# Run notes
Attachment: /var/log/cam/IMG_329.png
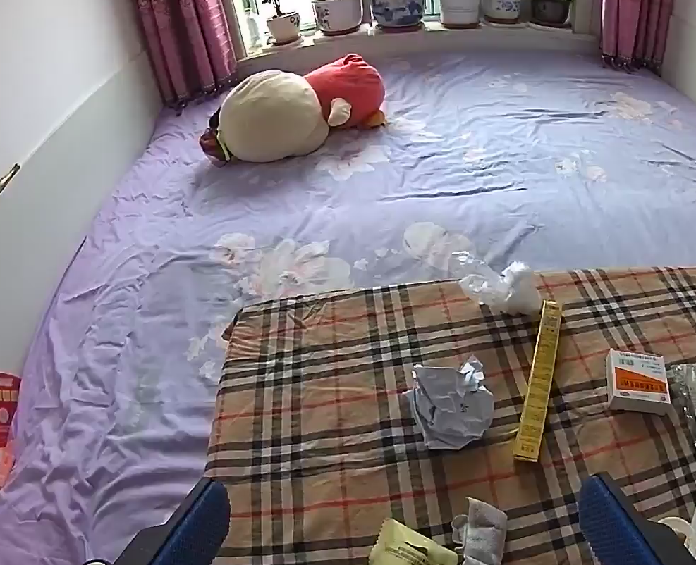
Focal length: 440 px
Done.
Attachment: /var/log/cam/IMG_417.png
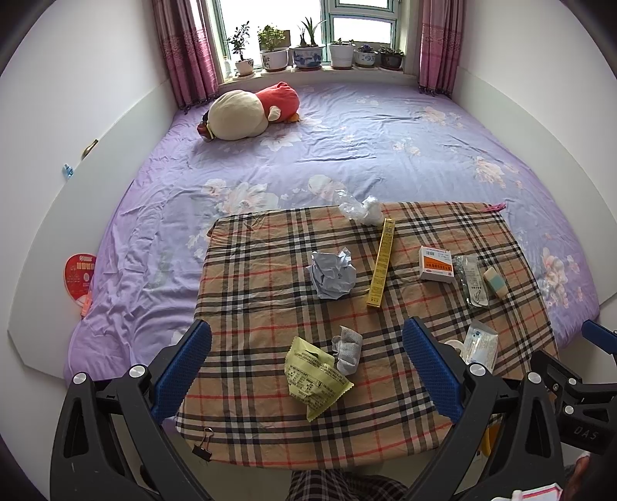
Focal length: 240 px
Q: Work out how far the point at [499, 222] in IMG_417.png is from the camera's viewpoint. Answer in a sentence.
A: I'd estimate 0.365 meters.
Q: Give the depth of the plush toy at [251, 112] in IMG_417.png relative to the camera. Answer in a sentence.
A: It's 0.963 meters away.
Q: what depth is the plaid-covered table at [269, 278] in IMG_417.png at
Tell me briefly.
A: Depth: 0.331 meters.
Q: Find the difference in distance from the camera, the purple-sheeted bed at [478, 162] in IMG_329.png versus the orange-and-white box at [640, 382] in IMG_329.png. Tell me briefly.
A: Close to 0.768 meters.
